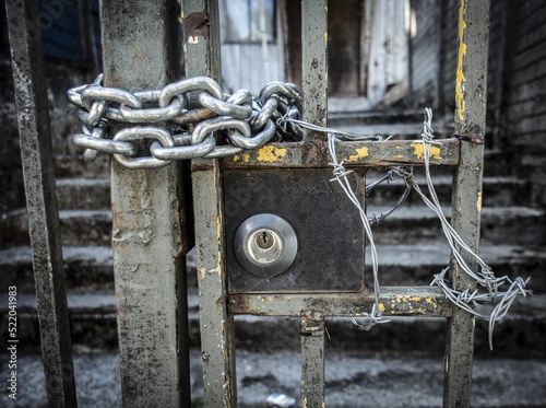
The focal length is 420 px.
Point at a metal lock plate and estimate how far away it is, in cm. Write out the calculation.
Position in the image: (308, 225)
Edge pixels: (225, 201), (364, 263)
Size in the image = √((364 - 225)² + (263 - 201)²) = 152 px
Physical size ≈ 12.2 cm
Distance = focal length · physical size / size in the image = 420 · 12.2 / 152 = 33.7 cm
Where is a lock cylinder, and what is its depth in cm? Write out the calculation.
Position in the image: (265, 245)
Edge pixels: (240, 225), (291, 264)
Size in the image = √((291 - 240)² + (264 - 225)²) = 64 px
Physical size ≈ 5.0 cm
Distance = focal length · physical size / size in the image = 420 · 5.0 / 64 = 32.8 cm
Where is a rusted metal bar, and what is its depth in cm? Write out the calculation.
Position in the image: (346, 154)
Edge pixels: (224, 159), (458, 150)
Size in the image = √((458 - 224)² + (159 - 150)²) = 234 px
Physical size ≈ 17.6 cm
Distance = focal length · physical size / size in the image = 420 · 17.6 / 234 = 31.6 cm
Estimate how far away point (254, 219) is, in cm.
33.4
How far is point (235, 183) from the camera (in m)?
0.334
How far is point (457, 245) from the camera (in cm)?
32.8
